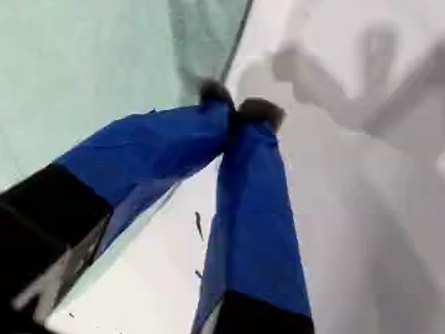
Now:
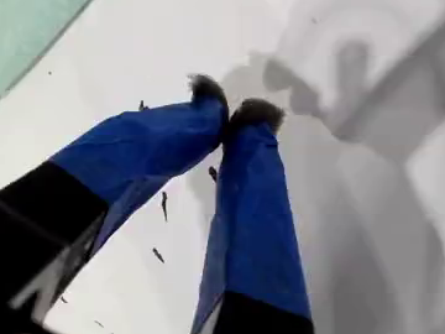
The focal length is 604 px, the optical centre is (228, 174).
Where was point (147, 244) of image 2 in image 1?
[191, 267]
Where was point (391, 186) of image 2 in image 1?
[414, 166]
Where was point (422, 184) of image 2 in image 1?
[444, 159]
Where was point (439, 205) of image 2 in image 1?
out of view
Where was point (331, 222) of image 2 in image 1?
[361, 214]
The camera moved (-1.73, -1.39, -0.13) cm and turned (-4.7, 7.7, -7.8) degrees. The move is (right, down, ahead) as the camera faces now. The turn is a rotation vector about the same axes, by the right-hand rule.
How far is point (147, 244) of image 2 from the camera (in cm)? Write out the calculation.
Match in image 1: (191, 267)
Lens distortion: small
Corrected for the turn = (191, 267) rotated by (4.7, -7.7, 7.8) degrees = (100, 207)
Parallax in x = 100 - 147 = -47 px
Pixels from centre = 100 - 228 = -128 px
Depth = (focal length · move right - pixels from centre · move ahead) / parallax = (604 · (-1.73) - (-128) · (-0.13)) / (-47) = (-1044.92 - 16.64) / (-47) = -1061.56 / (-47) = 22.6 cm
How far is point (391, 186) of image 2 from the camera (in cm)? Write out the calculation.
Match in image 1: (414, 166)
Lens distortion: small
Corrected for the turn = (414, 166) rotated by (4.7, -7.7, 7.8) degrees = (331, 137)
Parallax in x = 331 - 391 = -60 px
Pixels from centre = 331 - 228 = 103 px
Depth = (focal length · move right - pixels from centre · move ahead) / parallax = (604 · (-1.73) - 103 · (-0.13)) / (-60) = (-1044.92 - (-13.39)) / (-60) = -1031.53 / (-60) = 17.2 cm
